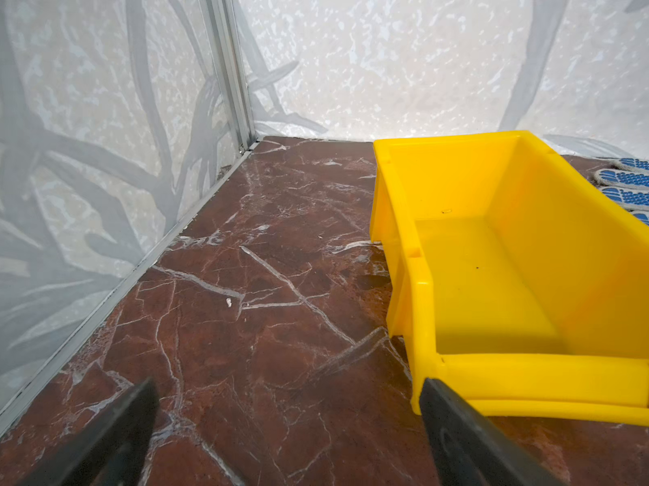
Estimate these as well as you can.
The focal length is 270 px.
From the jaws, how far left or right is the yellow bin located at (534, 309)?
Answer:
7.1 inches to the right.
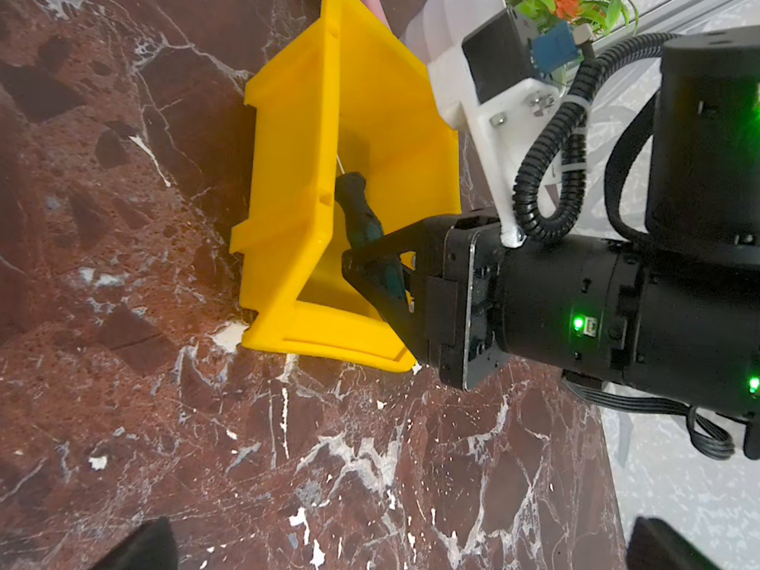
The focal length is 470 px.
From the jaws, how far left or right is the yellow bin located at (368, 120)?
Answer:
0.9 inches to the left.
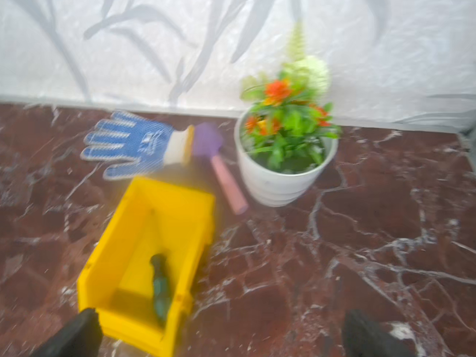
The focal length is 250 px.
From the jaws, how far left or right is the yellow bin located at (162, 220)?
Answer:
3.8 inches to the left.
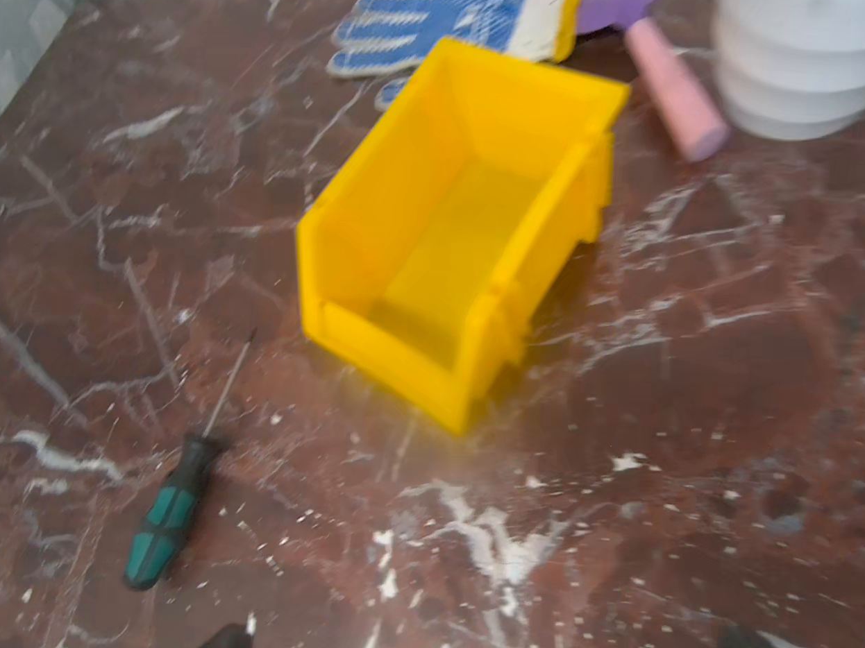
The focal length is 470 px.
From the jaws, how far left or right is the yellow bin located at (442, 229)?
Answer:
1.2 inches to the left.
